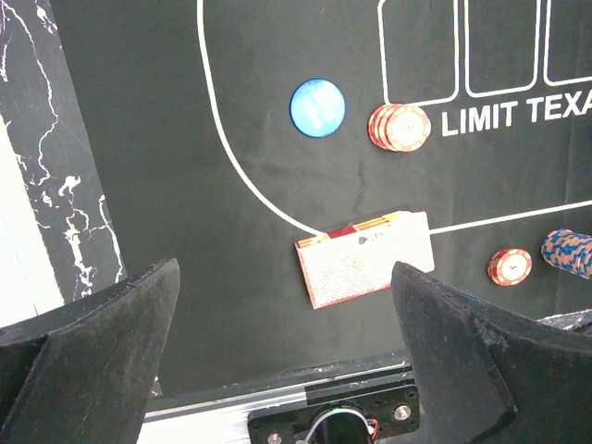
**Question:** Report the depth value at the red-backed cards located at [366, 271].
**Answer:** 347 mm

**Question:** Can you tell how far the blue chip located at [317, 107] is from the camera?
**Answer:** 317 mm

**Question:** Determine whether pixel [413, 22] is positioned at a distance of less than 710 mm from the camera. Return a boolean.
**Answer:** true

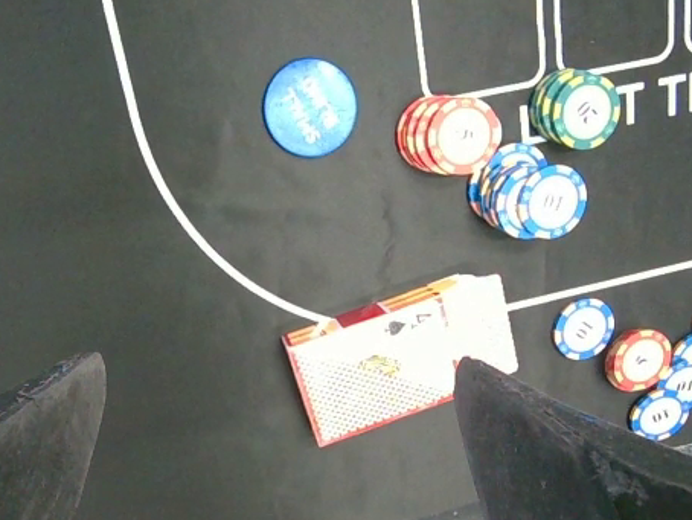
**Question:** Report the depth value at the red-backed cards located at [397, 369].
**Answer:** 337 mm

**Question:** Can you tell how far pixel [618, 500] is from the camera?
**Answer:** 80 mm

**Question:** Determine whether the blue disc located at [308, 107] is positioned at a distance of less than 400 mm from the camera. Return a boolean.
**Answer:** true

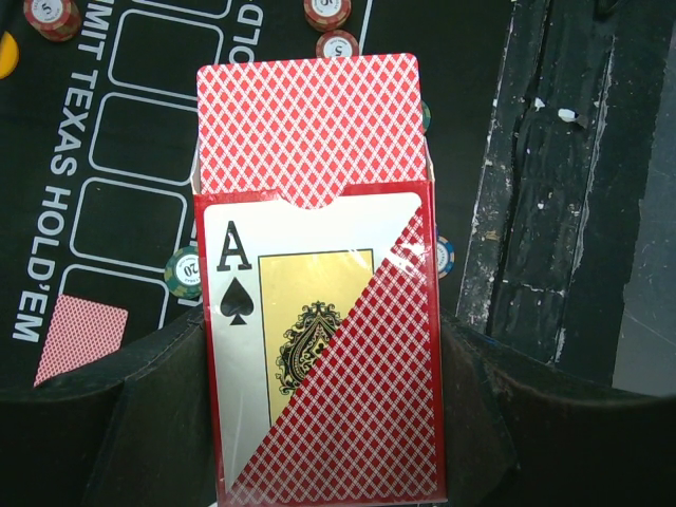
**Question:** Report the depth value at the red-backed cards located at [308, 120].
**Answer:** 114 mm

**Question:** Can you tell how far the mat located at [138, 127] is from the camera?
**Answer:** 369 mm

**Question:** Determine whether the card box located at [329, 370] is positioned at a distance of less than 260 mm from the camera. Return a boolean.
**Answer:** true

